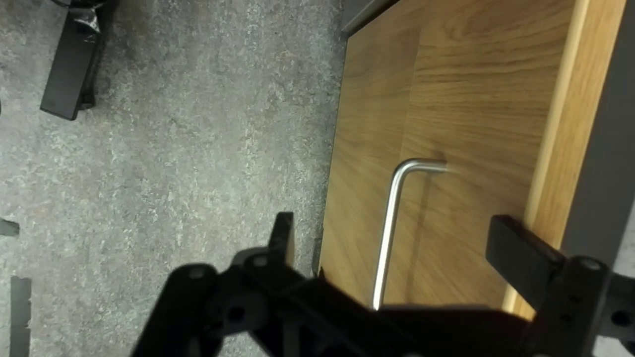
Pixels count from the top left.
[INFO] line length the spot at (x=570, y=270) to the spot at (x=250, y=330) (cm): 9.9
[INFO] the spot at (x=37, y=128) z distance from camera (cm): 89.1
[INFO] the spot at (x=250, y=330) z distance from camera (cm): 11.7
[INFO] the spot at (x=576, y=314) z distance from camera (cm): 8.5
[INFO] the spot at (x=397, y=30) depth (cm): 49.2
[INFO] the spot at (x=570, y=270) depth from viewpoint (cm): 10.8
